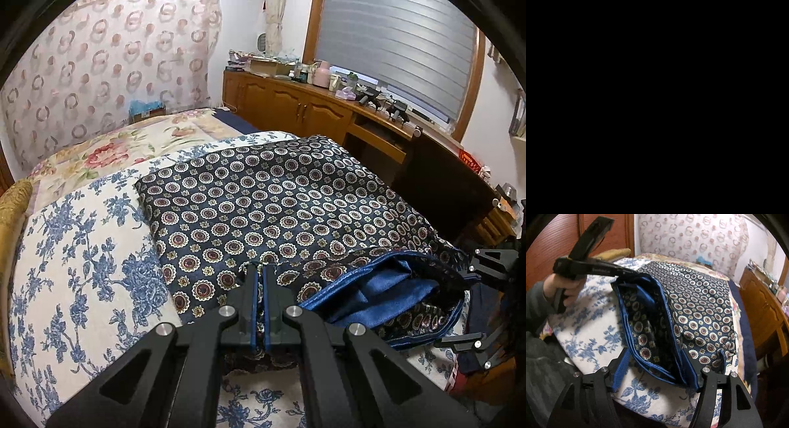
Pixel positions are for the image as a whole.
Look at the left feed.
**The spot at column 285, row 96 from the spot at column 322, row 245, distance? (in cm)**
It's about 153.4 cm.

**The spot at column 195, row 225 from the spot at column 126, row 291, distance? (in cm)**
It's about 8.8 cm.

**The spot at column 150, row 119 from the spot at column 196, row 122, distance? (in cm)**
It's about 38.3 cm.

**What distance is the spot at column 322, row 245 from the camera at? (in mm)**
Approximately 175 mm.

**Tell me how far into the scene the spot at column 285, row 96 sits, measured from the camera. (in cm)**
The camera is 135.4 cm from the spot at column 285, row 96.

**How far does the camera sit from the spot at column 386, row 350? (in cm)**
Close to 5.0 cm.

